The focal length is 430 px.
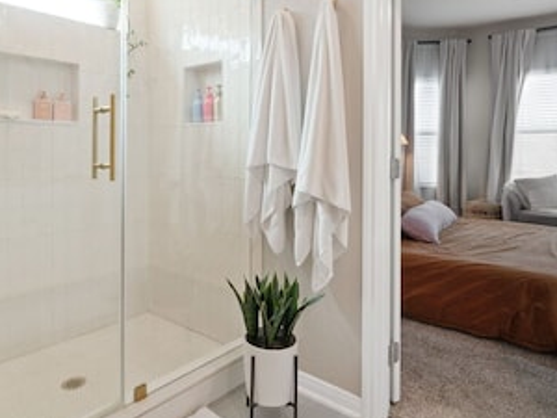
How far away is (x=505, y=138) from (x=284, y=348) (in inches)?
194

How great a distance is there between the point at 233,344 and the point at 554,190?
4.45 metres

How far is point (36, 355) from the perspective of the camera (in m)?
2.20

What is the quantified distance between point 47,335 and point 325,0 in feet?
7.18

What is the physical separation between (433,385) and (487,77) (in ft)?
15.6

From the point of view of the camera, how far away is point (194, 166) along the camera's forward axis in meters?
2.42

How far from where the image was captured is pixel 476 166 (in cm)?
597

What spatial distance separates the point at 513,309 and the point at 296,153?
5.49 feet

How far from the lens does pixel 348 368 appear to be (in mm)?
2021

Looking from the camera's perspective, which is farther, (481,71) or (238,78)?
(481,71)

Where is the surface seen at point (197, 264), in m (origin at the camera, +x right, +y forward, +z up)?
(-0.48, 2.47, -0.29)

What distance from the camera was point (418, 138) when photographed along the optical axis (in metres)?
6.10

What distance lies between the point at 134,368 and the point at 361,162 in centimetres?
136

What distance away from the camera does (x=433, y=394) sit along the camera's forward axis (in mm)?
2207

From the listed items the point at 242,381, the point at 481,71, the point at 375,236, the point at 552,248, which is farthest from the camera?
the point at 481,71

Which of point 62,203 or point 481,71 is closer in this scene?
point 62,203

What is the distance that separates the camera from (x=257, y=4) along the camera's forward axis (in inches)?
81.3

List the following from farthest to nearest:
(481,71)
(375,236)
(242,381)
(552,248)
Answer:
(481,71) > (552,248) > (242,381) > (375,236)

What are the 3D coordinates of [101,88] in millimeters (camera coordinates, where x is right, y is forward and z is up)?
(-1007, 2216, 690)

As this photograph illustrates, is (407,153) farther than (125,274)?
Yes

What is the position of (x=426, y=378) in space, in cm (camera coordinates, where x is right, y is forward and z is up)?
(70, 236, -79)

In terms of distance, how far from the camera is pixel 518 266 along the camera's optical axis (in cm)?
282

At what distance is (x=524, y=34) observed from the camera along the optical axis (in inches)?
210
